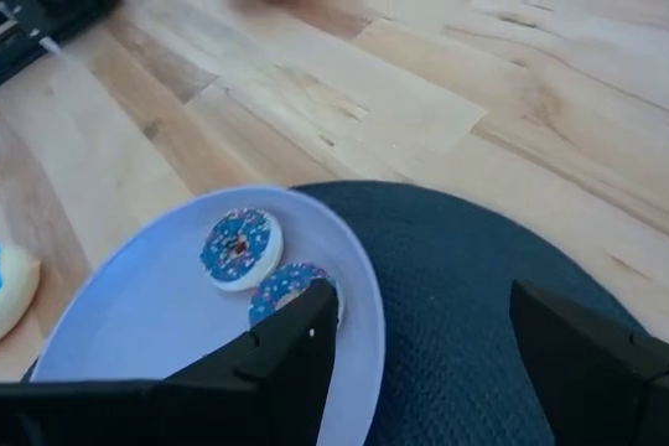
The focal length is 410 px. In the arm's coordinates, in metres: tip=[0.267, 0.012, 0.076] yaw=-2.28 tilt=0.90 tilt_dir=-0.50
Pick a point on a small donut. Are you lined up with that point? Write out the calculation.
Small donut: at (243, 247)
Going straight down, the gripper lands at: (458, 359)
Offset right in the picture ≈ -0.112 m
Offset up in the picture ≈ 0.061 m
Picture right, in the arm's axes = (cos(yaw), sin(yaw)) = (cos(-2.28), sin(-2.28)) = (-0.651, -0.759)
Picture up, in the arm's axes = (-sin(yaw), cos(yaw)) = (0.759, -0.651)
Move = offset right × picture right + offset up × picture up = -0.112 × (-0.651, -0.759) + 0.061 × (0.759, -0.651) = (0.119, 0.045) m
New position = tip + move = (0.267, 0.012) + (0.119, 0.045) = (0.386, 0.057) m
Distance to move = √(0.119² + 0.045²) = 0.127 m
Lined up (within 0.02 m)? 0.127 ≥ 0.02, so no
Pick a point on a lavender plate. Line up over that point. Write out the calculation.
Lavender plate: at (146, 317)
Going straight down, the gripper lands at: (458, 359)
Offset right in the picture ≈ -0.181 m
Offset up in the picture ≈ 0.031 m
Picture right, in the arm's axes = (cos(yaw), sin(yaw)) = (cos(-2.28), sin(-2.28)) = (-0.651, -0.759)
Picture up, in the arm's axes = (-sin(yaw), cos(yaw)) = (0.759, -0.651)
Move = offset right × picture right + offset up × picture up = -0.181 × (-0.651, -0.759) + 0.031 × (0.759, -0.651) = (0.141, 0.117) m
New position = tip + move = (0.267, 0.012) + (0.141, 0.117) = (0.408, 0.129) m
Distance to move = √(0.141² + 0.117²) = 0.183 m
Lined up already (within 0.02 m)? 0.183 ≥ 0.02, so no
